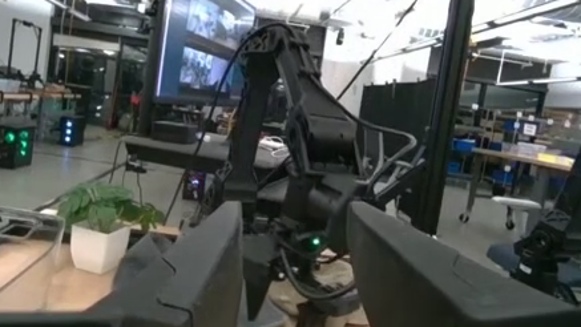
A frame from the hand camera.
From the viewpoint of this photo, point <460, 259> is eight centimetres away.
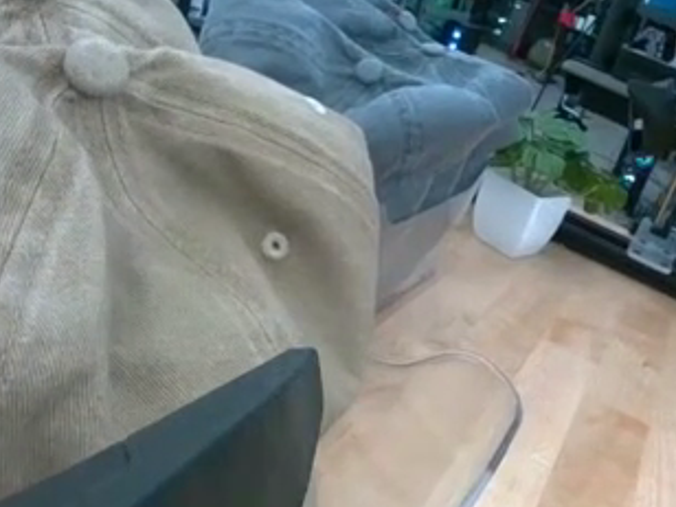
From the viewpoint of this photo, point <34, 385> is fifteen centimetres away.
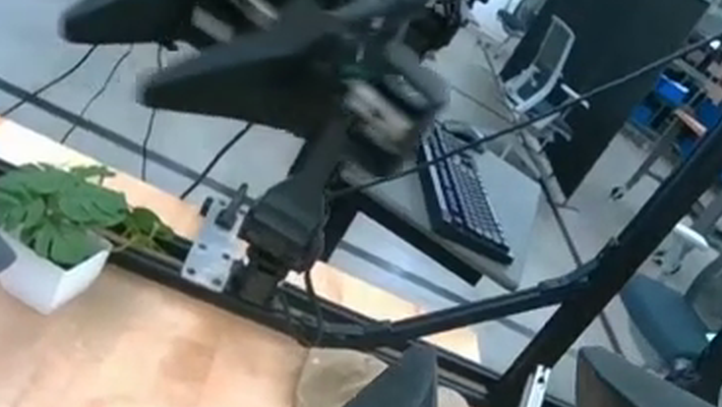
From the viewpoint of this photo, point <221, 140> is three hundred four centimetres away.
